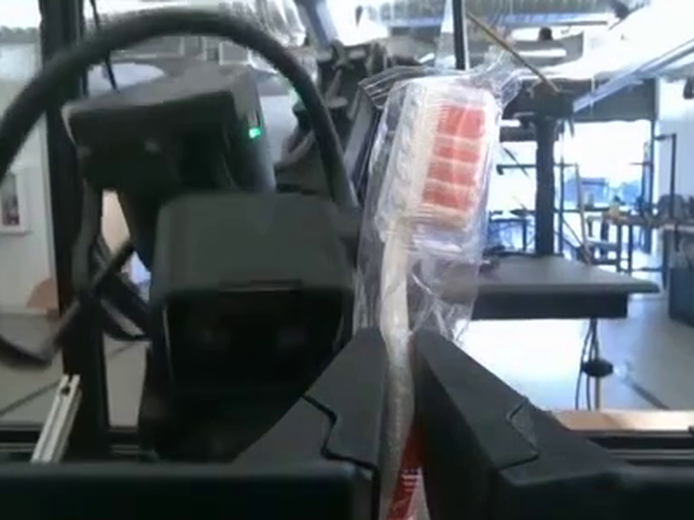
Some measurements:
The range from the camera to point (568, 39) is 465.2 cm.
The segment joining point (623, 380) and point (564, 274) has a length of 255.5 cm.
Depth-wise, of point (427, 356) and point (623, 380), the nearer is point (427, 356).
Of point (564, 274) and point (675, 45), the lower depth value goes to point (564, 274).
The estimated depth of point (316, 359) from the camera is 15.8 cm.
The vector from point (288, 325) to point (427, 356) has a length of 6.3 cm.
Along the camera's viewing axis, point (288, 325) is 14.8 cm out.
